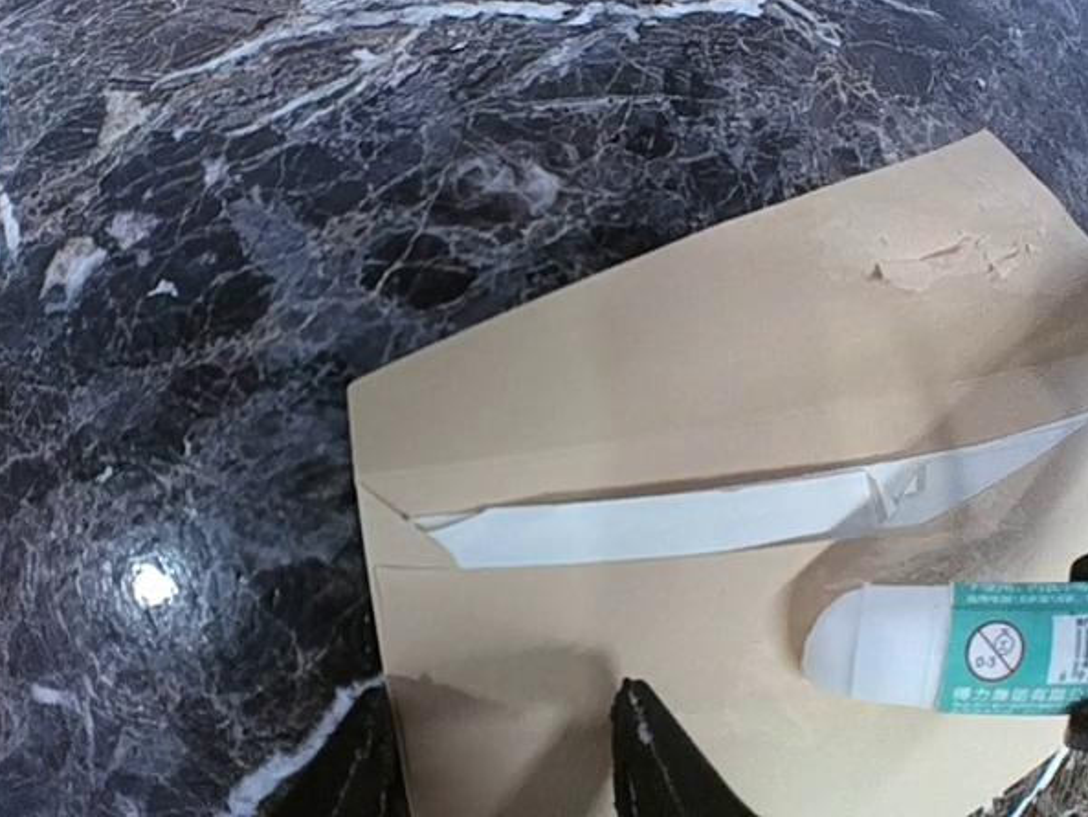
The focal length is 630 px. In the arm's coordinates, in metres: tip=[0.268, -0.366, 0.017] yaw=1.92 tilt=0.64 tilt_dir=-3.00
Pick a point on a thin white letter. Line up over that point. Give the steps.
Thin white letter: at (655, 527)
Spot straight below the gripper: (505, 708)
Offset right in the image ≈ 0.025 m
Offset up in the image ≈ 0.029 m
Image right, in the arm's axes = (cos(yaw), sin(yaw)) = (cos(1.92), sin(1.92)) = (-0.342, 0.940)
Image up, in the arm's axes = (-sin(yaw), cos(yaw)) = (-0.940, -0.342)
Move = offset right × image right + offset up × image up = 0.025 × (-0.342, 0.940) + 0.029 × (-0.940, -0.342) = (-0.036, 0.014) m
New position = tip + move = (0.268, -0.366) + (-0.036, 0.014) = (0.232, -0.352) m
Distance to move = √((-0.036)² + 0.014²) = 0.039 m
Lined up already (within 0.02 m)? 0.039 ≥ 0.02, so no
